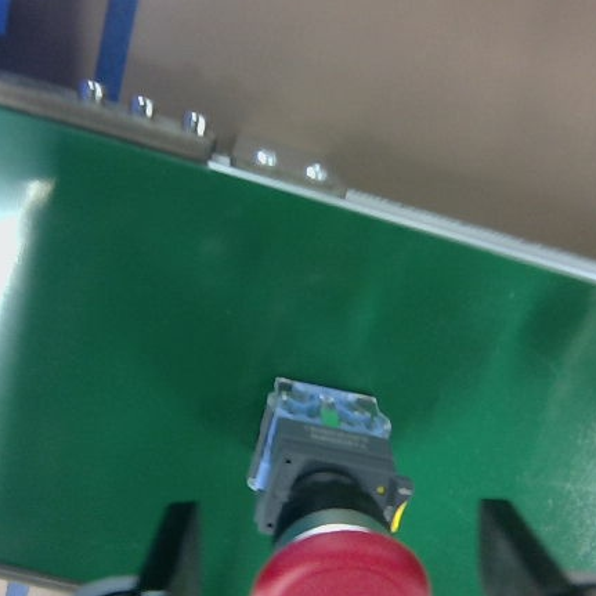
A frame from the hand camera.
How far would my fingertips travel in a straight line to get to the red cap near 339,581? Around 0.017 m
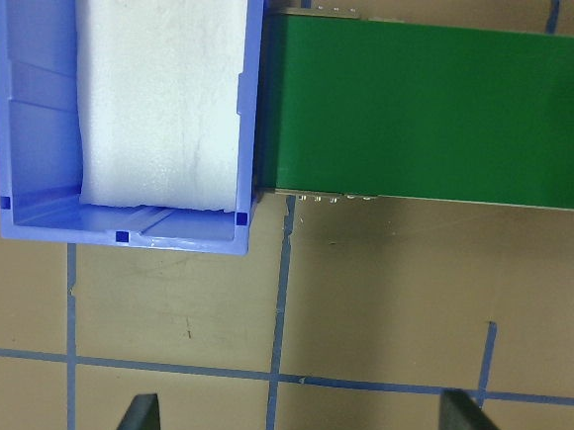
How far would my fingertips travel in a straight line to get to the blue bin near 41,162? Around 0.340 m
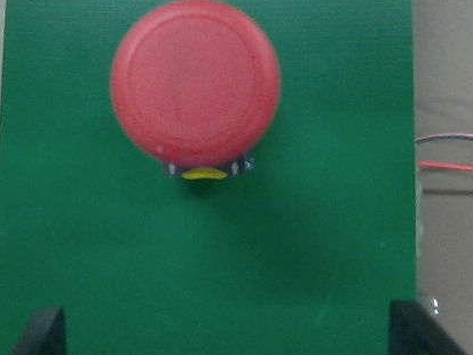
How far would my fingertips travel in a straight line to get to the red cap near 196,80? Around 0.072 m
